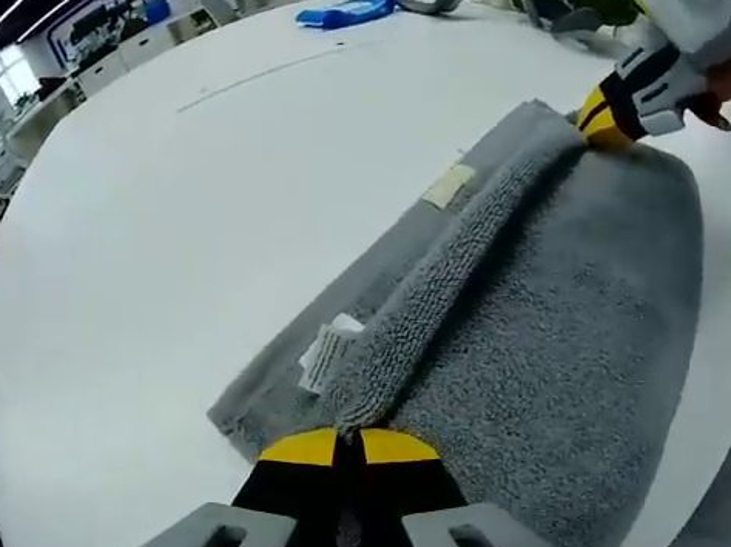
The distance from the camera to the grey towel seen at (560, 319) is 13 centimeters.
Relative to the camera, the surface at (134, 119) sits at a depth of 36 centimeters.
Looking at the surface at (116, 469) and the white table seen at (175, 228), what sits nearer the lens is the surface at (116, 469).
